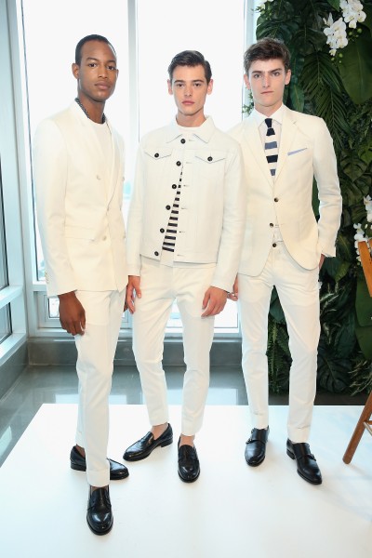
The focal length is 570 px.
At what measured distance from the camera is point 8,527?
221 centimetres

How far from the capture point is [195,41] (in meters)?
4.07

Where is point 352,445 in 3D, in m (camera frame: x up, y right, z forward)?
(-0.77, 0.77, 2.64)

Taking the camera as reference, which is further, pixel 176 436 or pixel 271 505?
pixel 176 436

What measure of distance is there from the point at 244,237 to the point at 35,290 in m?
2.27

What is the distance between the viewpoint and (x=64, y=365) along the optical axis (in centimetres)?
430

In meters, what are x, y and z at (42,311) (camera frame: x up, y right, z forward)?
(-0.25, -1.11, 4.39)

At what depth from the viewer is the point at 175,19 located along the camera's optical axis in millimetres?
4020

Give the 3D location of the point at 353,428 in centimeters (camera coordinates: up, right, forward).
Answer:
(-80, 90, 306)

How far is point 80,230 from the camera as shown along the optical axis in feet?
6.93

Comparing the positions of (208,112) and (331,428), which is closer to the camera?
(331,428)

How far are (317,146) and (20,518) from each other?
6.46 ft

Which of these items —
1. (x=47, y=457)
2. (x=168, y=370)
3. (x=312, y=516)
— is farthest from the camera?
(x=168, y=370)

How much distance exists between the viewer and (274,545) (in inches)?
83.0

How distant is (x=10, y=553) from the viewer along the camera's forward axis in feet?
6.77

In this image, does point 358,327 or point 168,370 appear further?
point 168,370

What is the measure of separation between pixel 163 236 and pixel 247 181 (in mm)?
451

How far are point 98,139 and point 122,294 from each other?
24.5 inches

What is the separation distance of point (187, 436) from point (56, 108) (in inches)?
106

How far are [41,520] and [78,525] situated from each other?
0.16 meters

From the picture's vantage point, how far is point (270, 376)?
3.77m

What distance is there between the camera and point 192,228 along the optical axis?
2.38m

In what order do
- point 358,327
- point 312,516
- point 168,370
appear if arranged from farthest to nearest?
point 168,370
point 358,327
point 312,516
